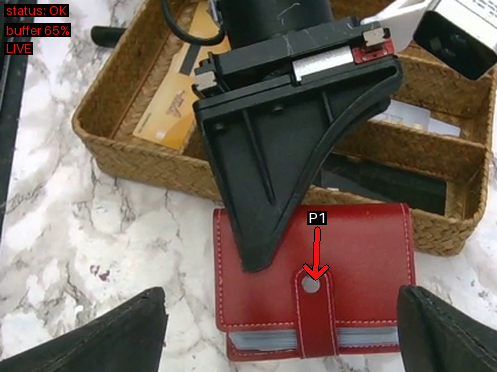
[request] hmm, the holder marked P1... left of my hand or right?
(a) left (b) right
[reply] b
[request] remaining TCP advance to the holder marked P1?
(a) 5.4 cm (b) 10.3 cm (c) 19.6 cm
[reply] a
